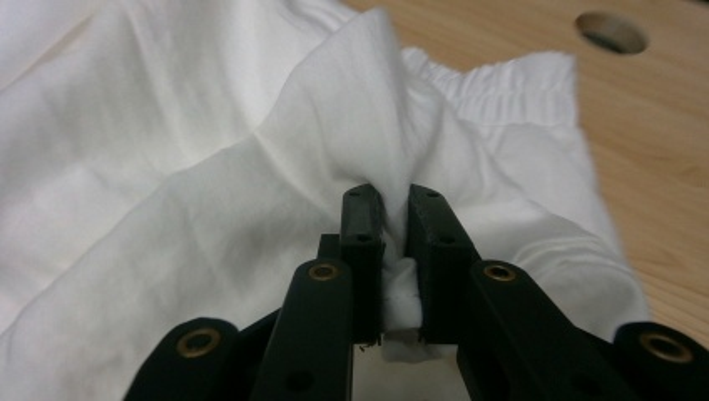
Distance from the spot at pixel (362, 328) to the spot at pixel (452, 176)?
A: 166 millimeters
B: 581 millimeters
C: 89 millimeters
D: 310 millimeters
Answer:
C
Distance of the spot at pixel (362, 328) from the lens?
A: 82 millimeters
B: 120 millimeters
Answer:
A
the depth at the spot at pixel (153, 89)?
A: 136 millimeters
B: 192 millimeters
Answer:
B
